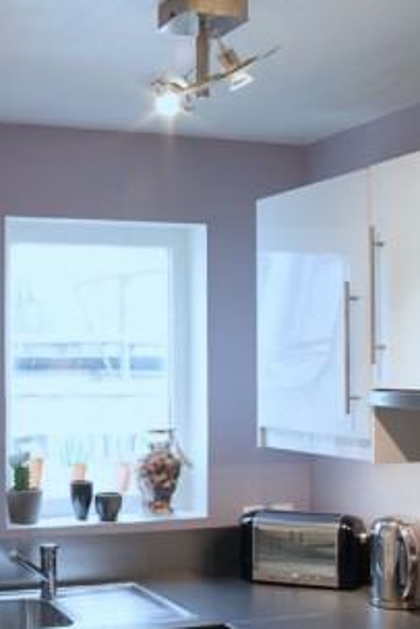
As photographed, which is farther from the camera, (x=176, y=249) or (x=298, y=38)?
(x=176, y=249)

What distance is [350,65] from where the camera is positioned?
2729 millimetres

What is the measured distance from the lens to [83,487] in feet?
10.8

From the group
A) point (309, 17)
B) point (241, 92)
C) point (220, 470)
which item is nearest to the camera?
point (309, 17)

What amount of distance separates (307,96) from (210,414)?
113 cm

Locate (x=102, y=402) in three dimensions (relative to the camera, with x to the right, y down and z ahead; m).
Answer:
(-0.37, 0.30, 3.50)

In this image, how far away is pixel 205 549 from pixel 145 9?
1891mm

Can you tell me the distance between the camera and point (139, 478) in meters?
3.45

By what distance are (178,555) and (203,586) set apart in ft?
0.59

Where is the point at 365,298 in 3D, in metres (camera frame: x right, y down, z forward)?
(0.40, -0.04, 2.75)

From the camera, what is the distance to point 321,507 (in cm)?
364

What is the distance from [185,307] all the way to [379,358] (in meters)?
1.08

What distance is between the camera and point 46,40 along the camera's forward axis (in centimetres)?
244

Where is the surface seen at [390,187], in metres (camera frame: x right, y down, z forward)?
(0.45, -0.32, 2.65)

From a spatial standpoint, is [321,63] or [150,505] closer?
[321,63]

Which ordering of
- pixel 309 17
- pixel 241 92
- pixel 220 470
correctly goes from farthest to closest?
pixel 220 470 > pixel 241 92 > pixel 309 17

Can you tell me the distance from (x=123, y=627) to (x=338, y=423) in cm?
81

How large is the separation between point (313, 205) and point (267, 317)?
40 centimetres

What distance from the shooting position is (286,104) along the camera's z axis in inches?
123

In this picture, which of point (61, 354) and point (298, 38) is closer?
point (298, 38)

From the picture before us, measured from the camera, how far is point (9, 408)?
3.31m

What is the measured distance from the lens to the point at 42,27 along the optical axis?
235cm

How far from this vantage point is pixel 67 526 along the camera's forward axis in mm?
3231
